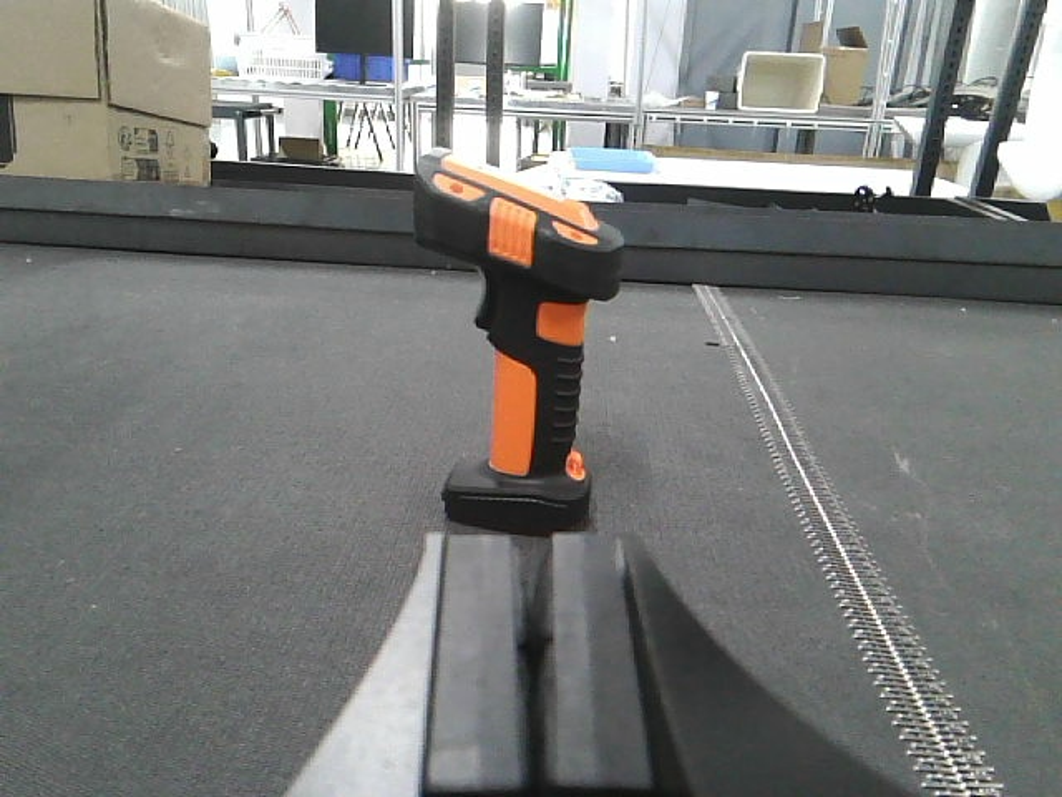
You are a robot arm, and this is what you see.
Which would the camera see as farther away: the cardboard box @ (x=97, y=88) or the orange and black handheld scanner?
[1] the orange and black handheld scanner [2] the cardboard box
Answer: 2
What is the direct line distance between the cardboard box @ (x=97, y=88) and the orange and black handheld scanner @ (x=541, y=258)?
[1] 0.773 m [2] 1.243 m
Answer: 1
